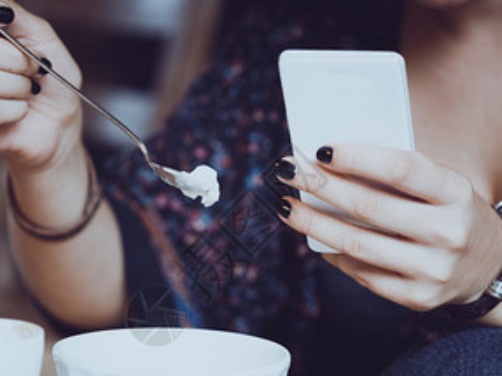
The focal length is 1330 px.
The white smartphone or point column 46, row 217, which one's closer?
The white smartphone.
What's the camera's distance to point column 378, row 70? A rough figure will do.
Roughly 76cm.
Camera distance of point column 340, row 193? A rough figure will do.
Roughly 80cm.
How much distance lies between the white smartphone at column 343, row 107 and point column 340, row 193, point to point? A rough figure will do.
Roughly 5cm.
